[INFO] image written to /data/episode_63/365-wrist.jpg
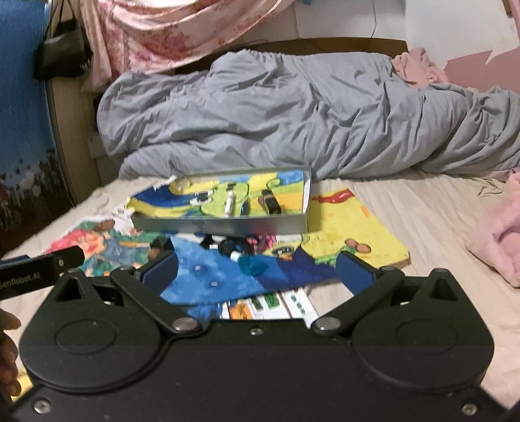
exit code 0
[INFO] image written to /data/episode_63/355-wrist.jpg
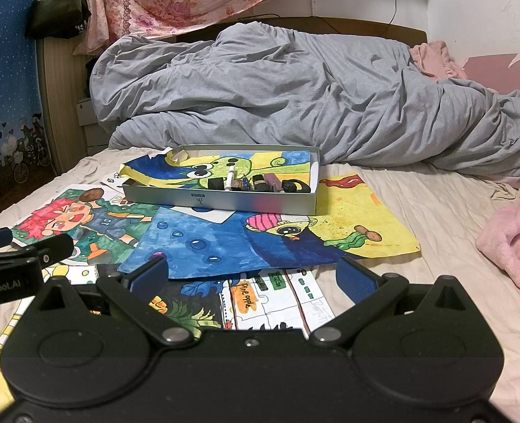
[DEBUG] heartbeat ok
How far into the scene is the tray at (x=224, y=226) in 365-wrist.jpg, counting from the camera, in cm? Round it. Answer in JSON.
{"estimate_cm": 39}
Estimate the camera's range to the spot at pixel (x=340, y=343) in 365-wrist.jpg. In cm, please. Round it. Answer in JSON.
{"estimate_cm": 5}
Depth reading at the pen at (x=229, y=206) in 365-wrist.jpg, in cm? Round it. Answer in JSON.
{"estimate_cm": 47}
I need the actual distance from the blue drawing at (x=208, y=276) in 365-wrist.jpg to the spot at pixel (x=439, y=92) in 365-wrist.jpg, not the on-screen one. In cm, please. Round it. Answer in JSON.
{"estimate_cm": 67}
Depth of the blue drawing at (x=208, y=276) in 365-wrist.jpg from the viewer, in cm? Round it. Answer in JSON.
{"estimate_cm": 31}
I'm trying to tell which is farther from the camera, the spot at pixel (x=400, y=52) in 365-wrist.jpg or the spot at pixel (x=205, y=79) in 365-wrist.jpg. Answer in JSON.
{"estimate": "spot at pixel (x=400, y=52) in 365-wrist.jpg"}
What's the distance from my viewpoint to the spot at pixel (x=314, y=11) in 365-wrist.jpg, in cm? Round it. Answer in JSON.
{"estimate_cm": 109}
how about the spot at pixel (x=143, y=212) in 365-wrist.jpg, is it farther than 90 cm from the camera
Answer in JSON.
{"estimate": false}
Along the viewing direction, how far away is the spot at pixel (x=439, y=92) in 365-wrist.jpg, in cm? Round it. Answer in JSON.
{"estimate_cm": 45}
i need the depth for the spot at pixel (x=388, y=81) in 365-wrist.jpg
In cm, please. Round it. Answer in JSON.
{"estimate_cm": 56}
